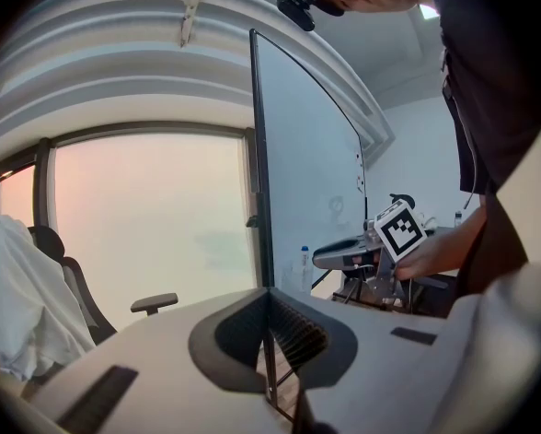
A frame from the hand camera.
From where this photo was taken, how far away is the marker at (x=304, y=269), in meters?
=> 0.285
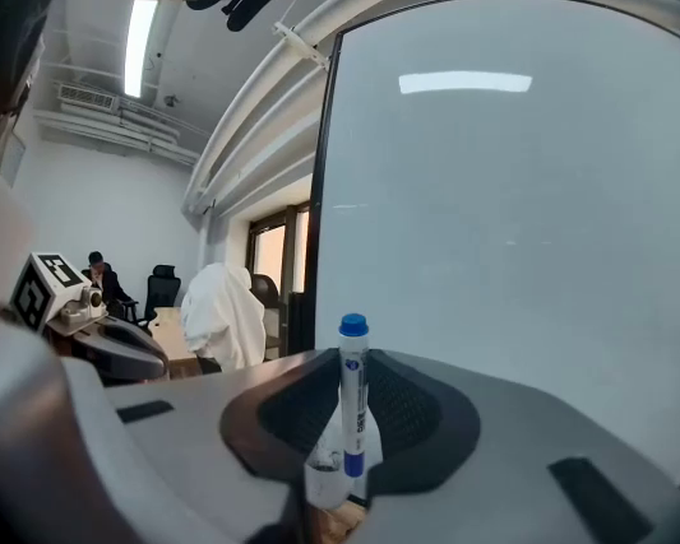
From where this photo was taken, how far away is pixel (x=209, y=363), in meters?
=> 0.705
